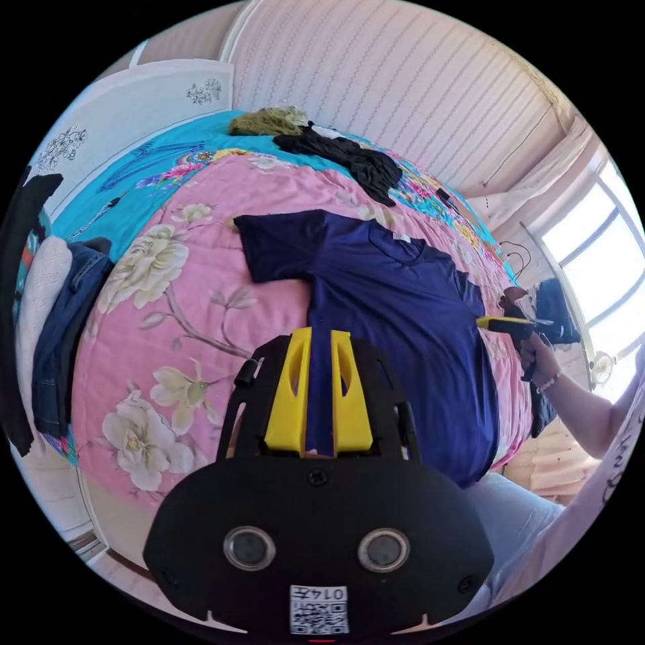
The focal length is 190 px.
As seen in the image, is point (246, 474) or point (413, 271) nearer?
point (246, 474)

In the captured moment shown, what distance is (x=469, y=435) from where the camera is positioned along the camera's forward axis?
280 mm

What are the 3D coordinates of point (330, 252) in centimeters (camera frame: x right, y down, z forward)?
(0.7, -13.8, 32.7)

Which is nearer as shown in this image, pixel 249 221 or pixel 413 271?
pixel 249 221

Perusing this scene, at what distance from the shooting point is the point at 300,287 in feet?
0.921

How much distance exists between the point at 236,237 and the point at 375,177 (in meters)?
0.645

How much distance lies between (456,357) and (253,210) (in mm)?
522

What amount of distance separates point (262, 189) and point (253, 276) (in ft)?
0.855

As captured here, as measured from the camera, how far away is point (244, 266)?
27.2cm

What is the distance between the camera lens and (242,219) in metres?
0.293

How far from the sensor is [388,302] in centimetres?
33.8

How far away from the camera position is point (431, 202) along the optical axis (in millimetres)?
774

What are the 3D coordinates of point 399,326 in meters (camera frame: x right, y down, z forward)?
(0.131, -0.004, 0.324)

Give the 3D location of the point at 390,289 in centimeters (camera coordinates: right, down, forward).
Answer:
(12.6, -7.8, 35.7)

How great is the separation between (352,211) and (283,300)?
32.9 cm

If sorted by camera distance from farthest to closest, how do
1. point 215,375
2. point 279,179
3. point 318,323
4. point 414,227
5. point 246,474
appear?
point 414,227 → point 279,179 → point 318,323 → point 215,375 → point 246,474

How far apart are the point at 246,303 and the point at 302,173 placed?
453 mm

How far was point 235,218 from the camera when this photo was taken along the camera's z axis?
0.960ft

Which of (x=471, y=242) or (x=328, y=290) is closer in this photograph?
(x=328, y=290)

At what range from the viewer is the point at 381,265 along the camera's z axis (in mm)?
376

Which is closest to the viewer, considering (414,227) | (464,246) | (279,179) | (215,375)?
(215,375)

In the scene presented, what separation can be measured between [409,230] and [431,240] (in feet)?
0.331

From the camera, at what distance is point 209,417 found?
17.5cm
